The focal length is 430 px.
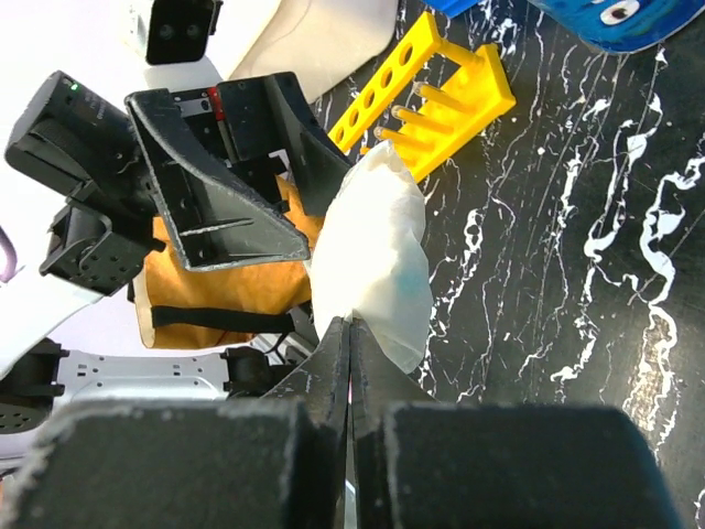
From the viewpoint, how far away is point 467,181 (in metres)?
0.45

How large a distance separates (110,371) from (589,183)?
544 millimetres

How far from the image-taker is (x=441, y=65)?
504 mm

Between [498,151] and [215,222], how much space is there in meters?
0.29

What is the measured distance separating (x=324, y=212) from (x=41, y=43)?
0.70m

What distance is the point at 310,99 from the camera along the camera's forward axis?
78.8 centimetres

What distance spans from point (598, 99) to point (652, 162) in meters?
0.07

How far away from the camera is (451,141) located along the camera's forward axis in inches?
17.94

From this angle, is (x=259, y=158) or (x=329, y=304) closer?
(x=329, y=304)

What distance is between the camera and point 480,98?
42.4 centimetres

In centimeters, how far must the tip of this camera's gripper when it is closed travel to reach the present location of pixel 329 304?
1.1

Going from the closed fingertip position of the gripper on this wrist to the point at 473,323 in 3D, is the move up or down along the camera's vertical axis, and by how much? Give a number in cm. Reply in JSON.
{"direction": "down", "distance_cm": 3.3}

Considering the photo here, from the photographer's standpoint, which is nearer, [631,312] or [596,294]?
[631,312]

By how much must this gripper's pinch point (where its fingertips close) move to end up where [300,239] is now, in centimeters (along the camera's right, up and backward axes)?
(-2.6, 3.4, -6.6)

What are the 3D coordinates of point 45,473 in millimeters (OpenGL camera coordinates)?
(-23, -15, -31)

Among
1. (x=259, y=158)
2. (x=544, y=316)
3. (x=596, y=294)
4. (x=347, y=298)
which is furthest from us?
(x=544, y=316)

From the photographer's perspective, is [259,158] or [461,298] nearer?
[259,158]

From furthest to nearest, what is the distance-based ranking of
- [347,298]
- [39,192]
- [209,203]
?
1. [39,192]
2. [209,203]
3. [347,298]

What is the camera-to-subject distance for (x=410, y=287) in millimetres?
150

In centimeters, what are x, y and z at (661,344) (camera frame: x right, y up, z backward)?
(20.1, -5.0, -28.1)

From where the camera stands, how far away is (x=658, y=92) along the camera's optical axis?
30.0 cm

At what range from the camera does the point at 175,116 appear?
0.23m

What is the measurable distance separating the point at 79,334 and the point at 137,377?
0.35 m

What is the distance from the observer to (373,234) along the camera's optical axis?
0.16 m

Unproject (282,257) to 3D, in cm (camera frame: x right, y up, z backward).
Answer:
(-3.9, 0.6, -22.6)

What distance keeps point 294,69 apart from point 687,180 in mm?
560

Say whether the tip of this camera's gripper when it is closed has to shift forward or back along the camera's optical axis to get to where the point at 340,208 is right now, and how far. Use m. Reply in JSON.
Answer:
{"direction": "forward", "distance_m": 0.029}
